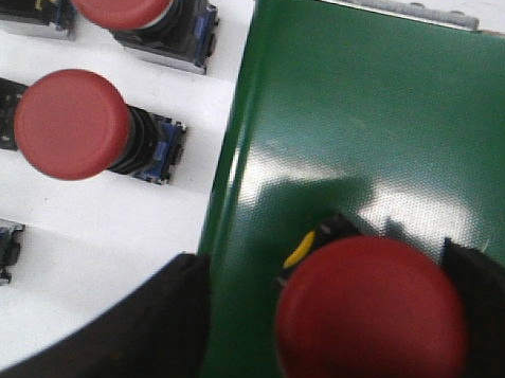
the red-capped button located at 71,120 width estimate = 3.7 centimeters
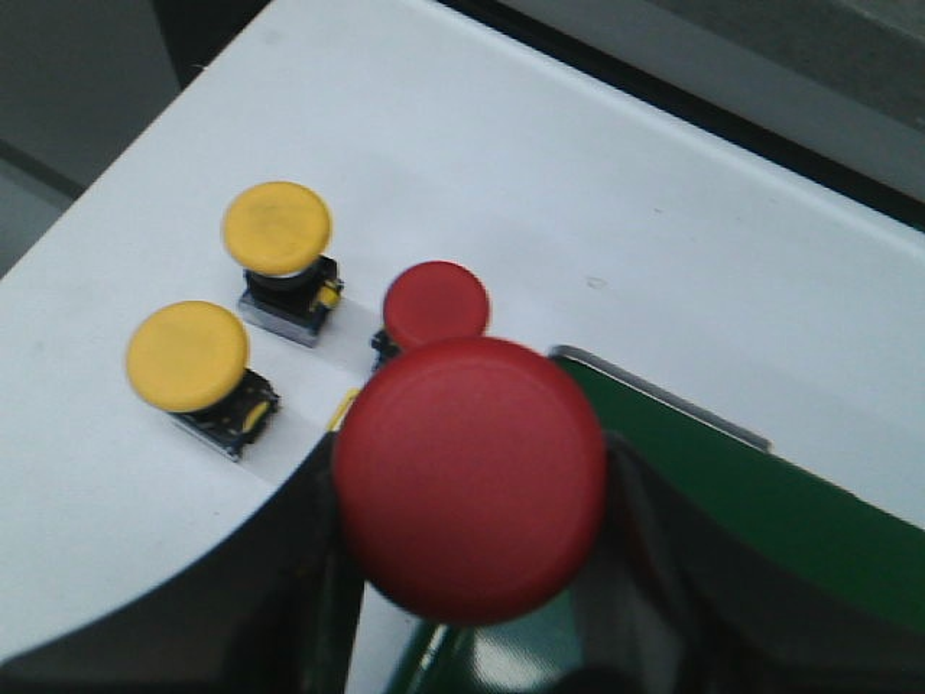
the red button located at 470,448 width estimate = 3.9 centimeters
